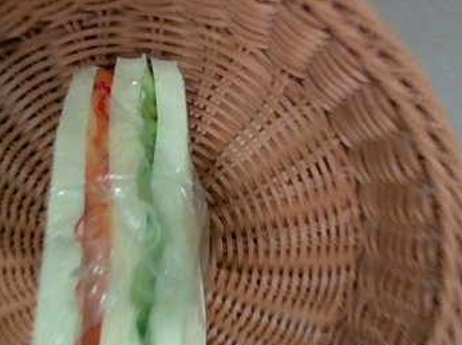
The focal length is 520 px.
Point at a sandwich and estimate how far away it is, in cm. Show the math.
Pixel: (121, 270)
Endpoints: (44, 250), (205, 270)
Span in pixels = sqrt((205 - 44)**2 + (270 - 250)**2) = 162 px
Actual span ~ 5.2 cm
Depth = focal length * actual span / span in pixels = 520 * 5.2 / 162 = 16.7 cm
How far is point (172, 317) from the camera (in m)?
0.16
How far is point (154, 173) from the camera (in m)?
0.17
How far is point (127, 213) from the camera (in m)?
0.16
